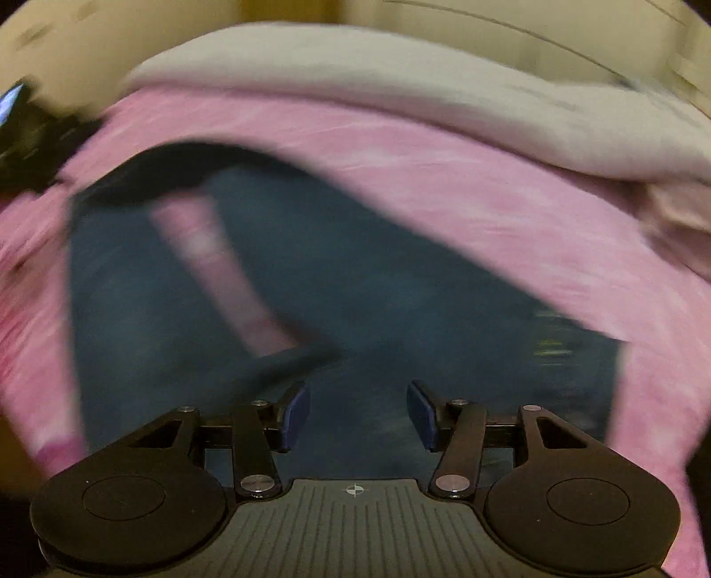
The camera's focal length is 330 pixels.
| depth reading for the pink cover at [511, 214] | 19.7 in. |
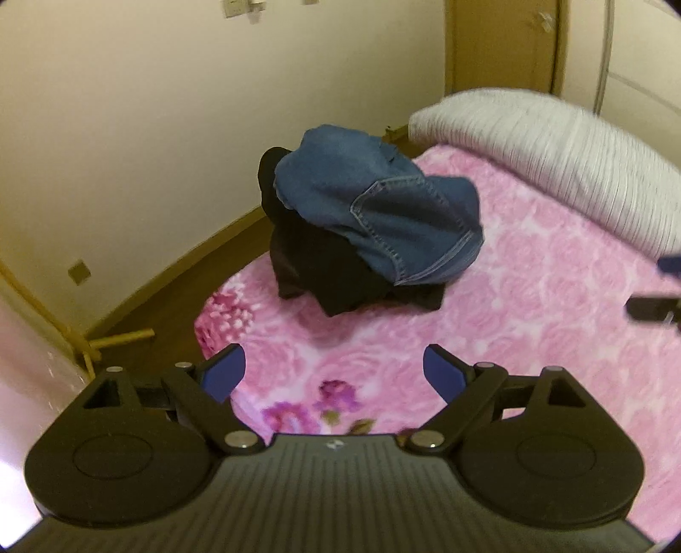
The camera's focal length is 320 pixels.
| depth reading for the cream wall at [149, 128] | 39.3 in. |
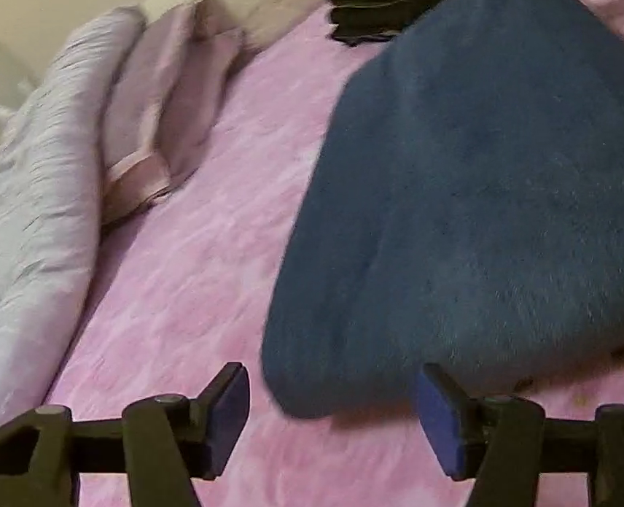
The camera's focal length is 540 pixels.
| depth reading for the pink floral bedspread at [211, 244] | 24.6 in. |
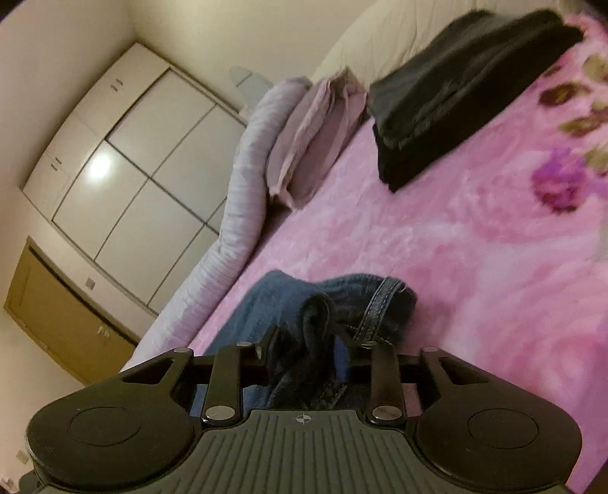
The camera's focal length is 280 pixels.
| depth reading for the rolled lilac quilt at [243, 212] | 32.8 in. |
